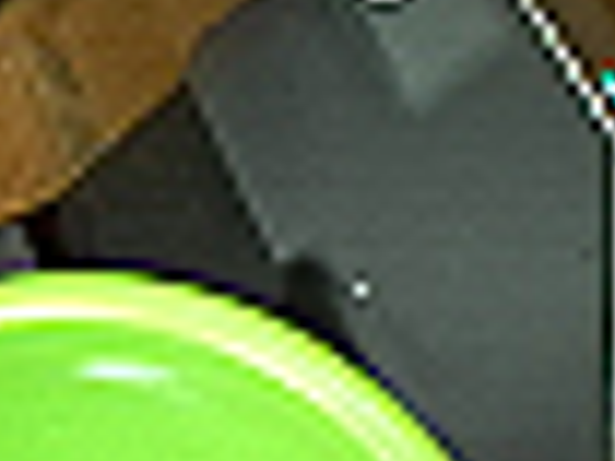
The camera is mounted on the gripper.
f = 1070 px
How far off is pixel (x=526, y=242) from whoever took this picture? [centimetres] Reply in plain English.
60.0 centimetres, roughly.
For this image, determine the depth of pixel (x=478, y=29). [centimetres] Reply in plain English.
Roughly 62.8 centimetres from the viewpoint.
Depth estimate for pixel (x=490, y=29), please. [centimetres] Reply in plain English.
62.4 centimetres.
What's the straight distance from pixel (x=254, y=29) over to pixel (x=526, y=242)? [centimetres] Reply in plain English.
I get 24.2 centimetres.
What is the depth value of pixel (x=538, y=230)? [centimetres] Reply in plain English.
Its depth is about 59.7 centimetres.
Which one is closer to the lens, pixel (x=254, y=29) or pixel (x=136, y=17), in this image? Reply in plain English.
Pixel (x=254, y=29) sits closer.
